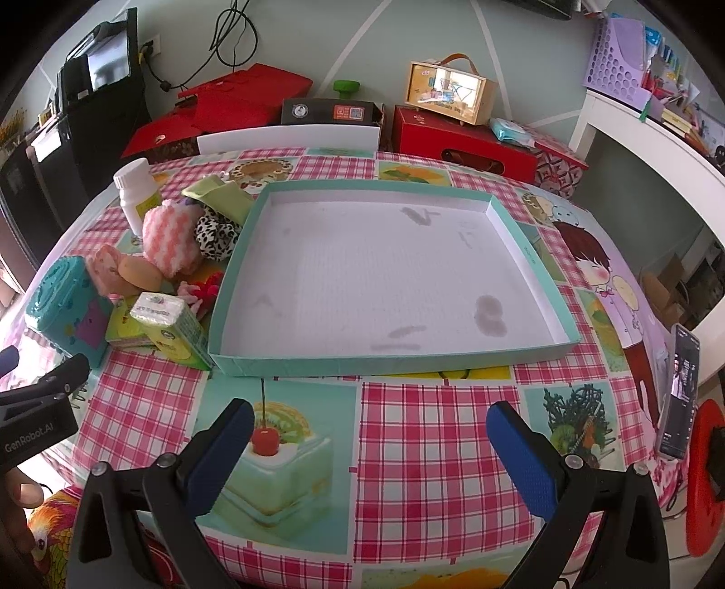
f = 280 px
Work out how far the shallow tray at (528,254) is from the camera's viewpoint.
0.260 m
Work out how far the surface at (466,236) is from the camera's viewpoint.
0.299 m
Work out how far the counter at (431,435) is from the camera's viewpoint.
0.171 m
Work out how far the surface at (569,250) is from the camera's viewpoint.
0.320 m
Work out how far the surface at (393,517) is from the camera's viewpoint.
0.136 m
